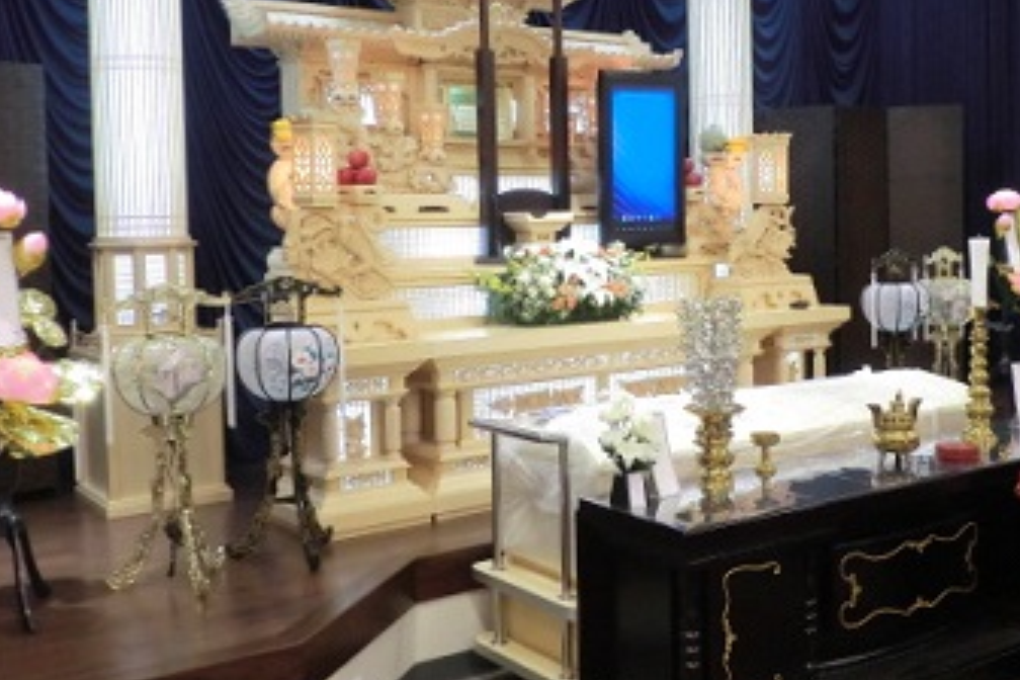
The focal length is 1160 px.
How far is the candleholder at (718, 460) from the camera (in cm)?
325.3
